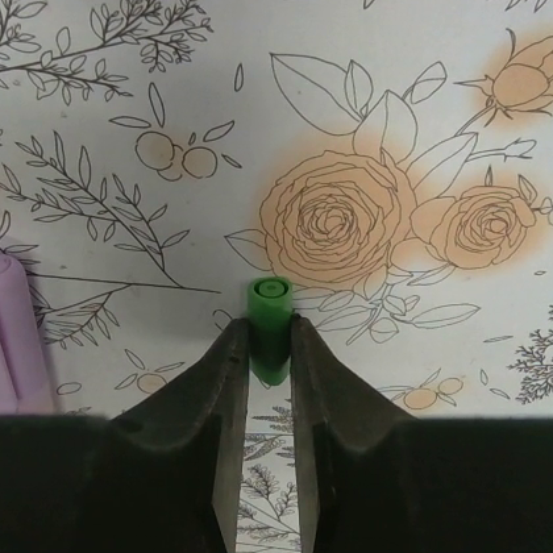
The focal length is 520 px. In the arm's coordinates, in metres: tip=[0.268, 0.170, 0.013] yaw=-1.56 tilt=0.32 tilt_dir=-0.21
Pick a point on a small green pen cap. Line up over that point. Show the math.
Small green pen cap: at (269, 295)
Where the gripper would land: (269, 329)
Offset right in the image ≈ 0.000 m
Offset up in the image ≈ 0.014 m
Image right, in the arm's axes = (cos(yaw), sin(yaw)) = (cos(-1.56), sin(-1.56)) = (0.011, -1.000)
Image up, in the arm's axes = (-sin(yaw), cos(yaw)) = (1.000, 0.011)
Move = offset right * image right + offset up * image up = 0.000 * (0.011, -1.000) + 0.014 * (1.000, 0.011) = (0.014, 0.000) m
New position = tip + move = (0.268, 0.170) + (0.014, 0.000) = (0.282, 0.170) m
Length of the move = sqrt(0.014^2 + 0.000^2) = 0.014 m
Lined up already (within 0.02 m)? 0.014 < 0.02, so yes
